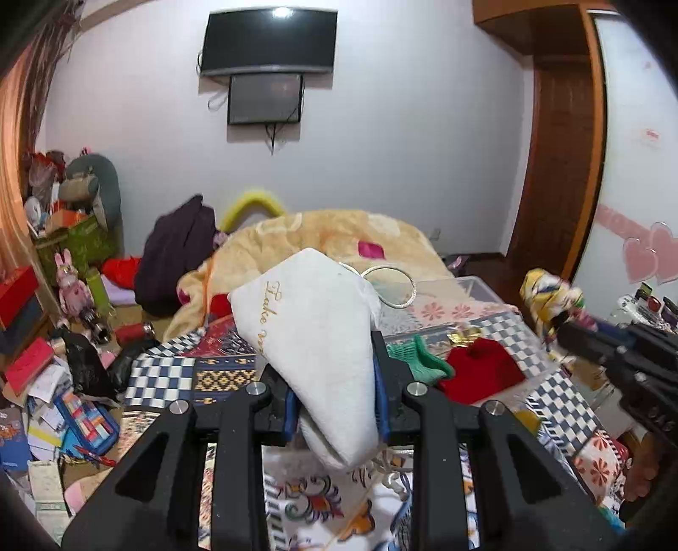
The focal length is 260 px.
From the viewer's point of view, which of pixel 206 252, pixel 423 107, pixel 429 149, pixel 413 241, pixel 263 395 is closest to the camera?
pixel 263 395

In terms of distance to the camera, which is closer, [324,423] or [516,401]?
[324,423]

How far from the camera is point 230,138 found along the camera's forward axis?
1208mm

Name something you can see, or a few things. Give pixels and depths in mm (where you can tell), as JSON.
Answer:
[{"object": "dark jacket", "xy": [177, 254], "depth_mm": 658}, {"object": "beige blanket", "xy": [339, 237], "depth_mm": 779}, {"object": "wooden wardrobe", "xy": [559, 148]}, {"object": "white cloth pouch", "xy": [313, 331], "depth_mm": 100}]

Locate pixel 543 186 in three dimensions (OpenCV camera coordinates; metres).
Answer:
(1.657, -0.707, 1.551)

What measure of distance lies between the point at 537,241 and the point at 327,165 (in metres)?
1.771

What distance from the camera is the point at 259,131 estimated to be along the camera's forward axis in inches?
48.66

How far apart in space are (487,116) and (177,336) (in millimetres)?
2213

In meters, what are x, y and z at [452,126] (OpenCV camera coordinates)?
(0.780, -1.018, 1.469)

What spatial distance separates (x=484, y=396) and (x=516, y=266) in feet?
7.704

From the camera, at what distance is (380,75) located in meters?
1.213

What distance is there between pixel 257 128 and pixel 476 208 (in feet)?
5.586

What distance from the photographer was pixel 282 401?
0.258 ft

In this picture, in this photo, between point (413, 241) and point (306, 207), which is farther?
point (306, 207)

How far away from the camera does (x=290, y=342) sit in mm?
96

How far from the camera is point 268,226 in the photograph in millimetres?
792

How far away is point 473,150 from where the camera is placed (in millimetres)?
1594

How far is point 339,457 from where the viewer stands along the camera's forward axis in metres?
0.080
